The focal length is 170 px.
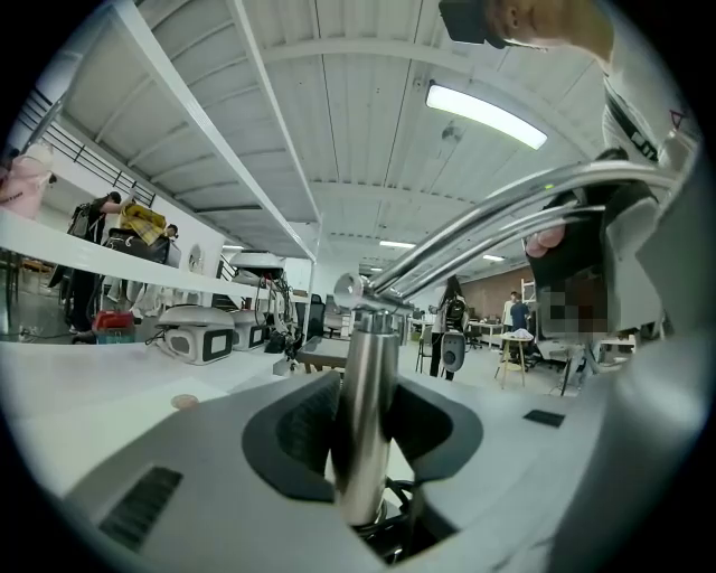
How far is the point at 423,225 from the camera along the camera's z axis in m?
3.33

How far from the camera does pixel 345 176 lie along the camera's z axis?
87.68 inches

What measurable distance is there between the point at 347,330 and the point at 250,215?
4.40m

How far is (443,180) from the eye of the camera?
2.01m

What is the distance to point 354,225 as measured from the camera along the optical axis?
374.8 centimetres

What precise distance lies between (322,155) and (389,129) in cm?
90.7

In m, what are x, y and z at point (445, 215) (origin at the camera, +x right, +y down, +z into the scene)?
(1.747, -1.300, 2.826)

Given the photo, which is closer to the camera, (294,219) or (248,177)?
(248,177)

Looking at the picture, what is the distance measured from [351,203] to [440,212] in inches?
64.48

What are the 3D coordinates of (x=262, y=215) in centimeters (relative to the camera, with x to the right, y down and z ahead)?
(-47.5, -36.2, 79.0)

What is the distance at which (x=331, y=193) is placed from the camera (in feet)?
7.88

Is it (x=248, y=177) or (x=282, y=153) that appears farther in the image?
(x=282, y=153)

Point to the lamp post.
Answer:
[365,358]

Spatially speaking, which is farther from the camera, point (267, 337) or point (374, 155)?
point (374, 155)

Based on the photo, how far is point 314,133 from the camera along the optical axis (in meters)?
1.53

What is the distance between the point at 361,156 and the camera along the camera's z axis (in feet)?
6.00

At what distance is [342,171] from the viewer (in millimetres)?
2145

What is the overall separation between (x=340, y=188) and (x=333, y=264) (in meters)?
2.61
